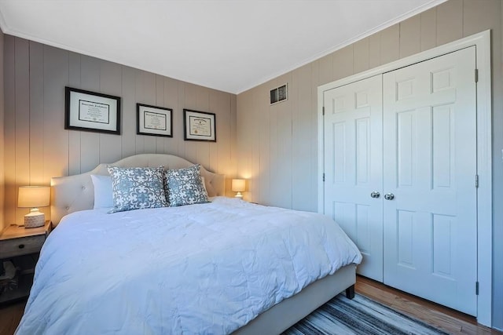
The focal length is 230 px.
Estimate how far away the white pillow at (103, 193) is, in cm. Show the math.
Endpoints: (101, 175), (104, 208)
Physical size ≈ 35.6 cm
Size in the image = √((104 - 101)² + (208 - 175)²) = 33 px
Distance = focal length · physical size / size in the image = 230 · 35.6 / 33 = 248.1 cm
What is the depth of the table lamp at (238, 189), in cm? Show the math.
Endpoints: (240, 178), (240, 198)
Physical size ≈ 32.0 cm
Size in the image = 198 - 178 = 20 px
Distance = focal length · physical size / size in the image = 230 · 32.0 / 20 = 368.0 cm
